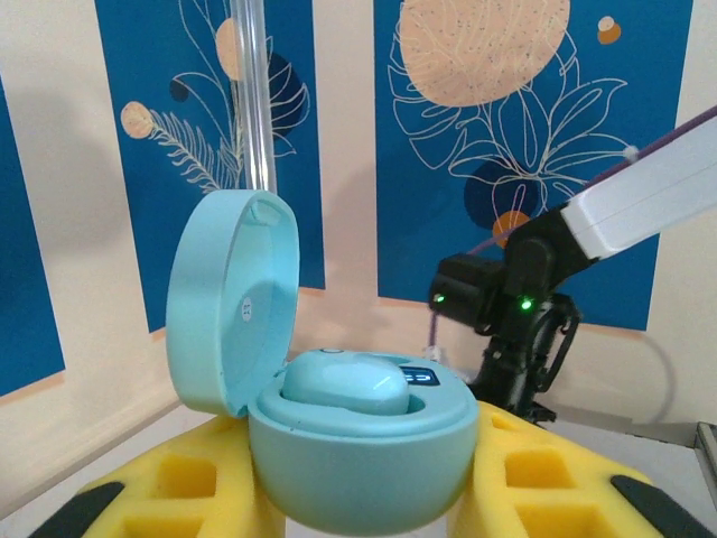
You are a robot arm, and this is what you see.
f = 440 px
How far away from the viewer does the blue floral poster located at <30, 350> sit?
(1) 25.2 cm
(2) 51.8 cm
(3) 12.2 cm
2
